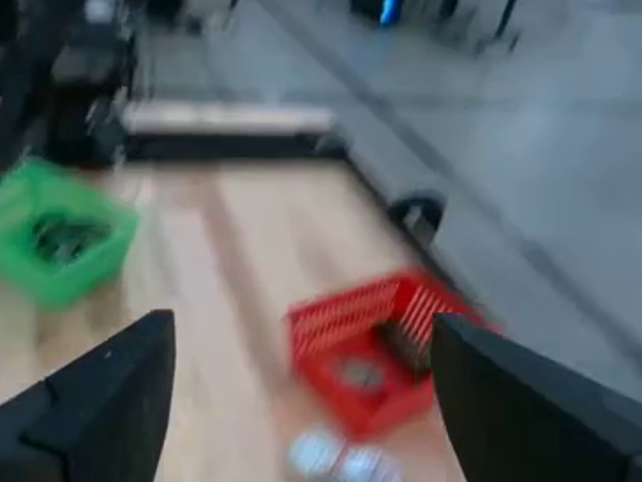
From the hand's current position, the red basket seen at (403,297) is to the right.
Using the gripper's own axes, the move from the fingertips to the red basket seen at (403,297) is 13.3 cm to the right, 18.7 cm down and 38.7 cm forward.
